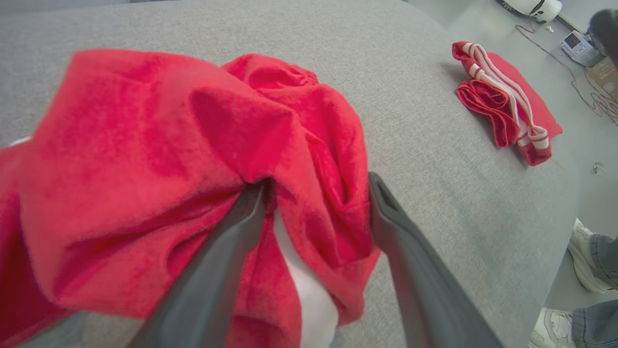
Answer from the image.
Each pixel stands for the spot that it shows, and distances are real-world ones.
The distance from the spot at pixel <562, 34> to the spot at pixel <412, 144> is 3741 millimetres.
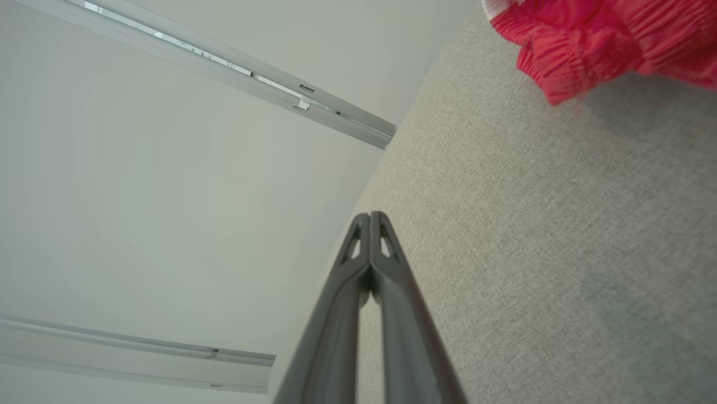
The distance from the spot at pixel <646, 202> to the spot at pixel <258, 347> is 1139 millimetres.
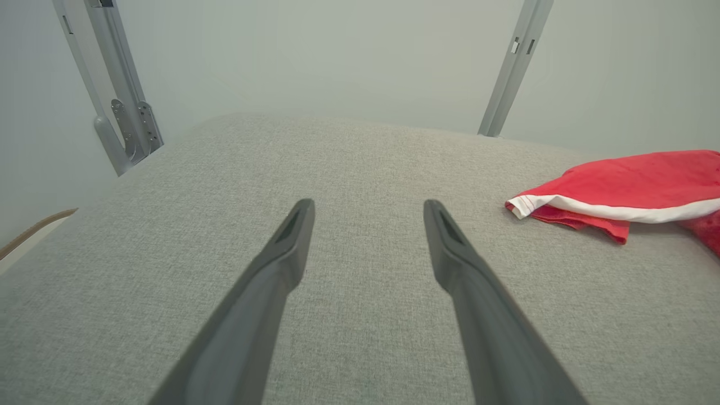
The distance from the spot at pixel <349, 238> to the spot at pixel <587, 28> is 706 millimetres.
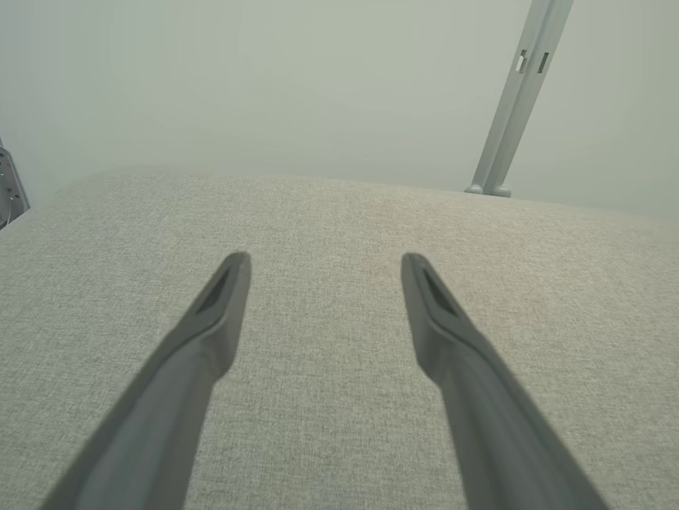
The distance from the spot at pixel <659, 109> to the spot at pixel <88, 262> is 859 millimetres.
